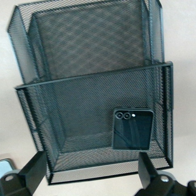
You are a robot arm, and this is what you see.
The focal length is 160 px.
Measured from the camera, the small black flip phone at (x=133, y=130) is 28.6 centimetres away.
The width across the small black flip phone at (x=133, y=130) works out to 7.1 centimetres.
